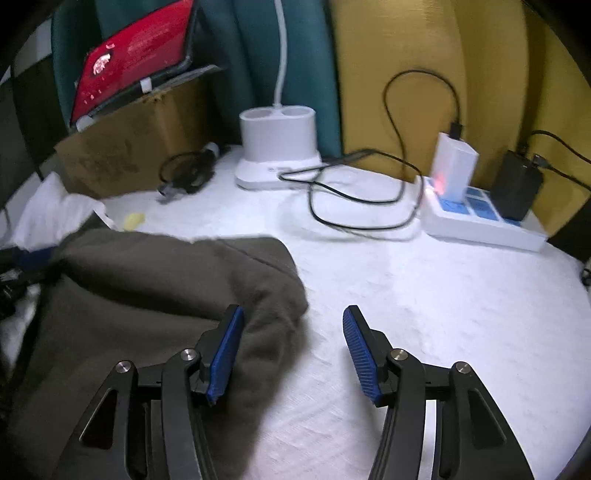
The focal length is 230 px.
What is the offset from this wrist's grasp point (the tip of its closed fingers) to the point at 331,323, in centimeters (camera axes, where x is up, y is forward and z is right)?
(-0.4, -0.6, 2.1)

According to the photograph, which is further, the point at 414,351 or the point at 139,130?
the point at 139,130

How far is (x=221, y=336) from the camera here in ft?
0.28

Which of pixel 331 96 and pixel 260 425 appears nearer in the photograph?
pixel 260 425

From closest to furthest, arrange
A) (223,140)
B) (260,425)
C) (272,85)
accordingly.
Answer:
1. (260,425)
2. (272,85)
3. (223,140)

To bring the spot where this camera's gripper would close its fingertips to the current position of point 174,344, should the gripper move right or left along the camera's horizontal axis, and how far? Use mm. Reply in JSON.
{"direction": "left", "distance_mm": 68}

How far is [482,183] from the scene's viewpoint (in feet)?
0.60

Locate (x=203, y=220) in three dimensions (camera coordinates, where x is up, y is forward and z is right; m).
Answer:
(0.027, 0.185, -0.077)

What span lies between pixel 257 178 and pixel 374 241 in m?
0.13

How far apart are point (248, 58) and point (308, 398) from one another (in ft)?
1.11

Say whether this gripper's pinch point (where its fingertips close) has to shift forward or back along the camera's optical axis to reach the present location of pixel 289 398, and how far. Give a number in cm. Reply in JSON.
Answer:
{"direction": "back", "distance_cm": 3.0}

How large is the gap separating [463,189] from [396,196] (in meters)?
0.07

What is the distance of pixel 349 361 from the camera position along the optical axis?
0.11m

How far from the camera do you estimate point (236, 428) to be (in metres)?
0.08

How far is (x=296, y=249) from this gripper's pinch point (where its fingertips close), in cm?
4.9

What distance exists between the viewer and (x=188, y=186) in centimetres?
22.6

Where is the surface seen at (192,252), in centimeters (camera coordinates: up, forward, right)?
(0.0, 13.4, -6.3)

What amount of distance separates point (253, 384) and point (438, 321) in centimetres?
11.3

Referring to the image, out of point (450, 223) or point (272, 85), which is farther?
point (272, 85)

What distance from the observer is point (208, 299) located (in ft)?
0.39

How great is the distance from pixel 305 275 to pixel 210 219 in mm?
98

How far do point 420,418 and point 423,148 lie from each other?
0.796ft

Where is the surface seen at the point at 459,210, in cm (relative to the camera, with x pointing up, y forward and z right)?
(3.6, 15.7, 14.5)

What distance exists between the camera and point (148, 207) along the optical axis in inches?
8.02

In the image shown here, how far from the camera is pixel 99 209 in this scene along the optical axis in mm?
171

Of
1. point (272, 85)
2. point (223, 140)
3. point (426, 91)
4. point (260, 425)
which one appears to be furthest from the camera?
point (223, 140)

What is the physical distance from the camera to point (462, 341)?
4.08 inches
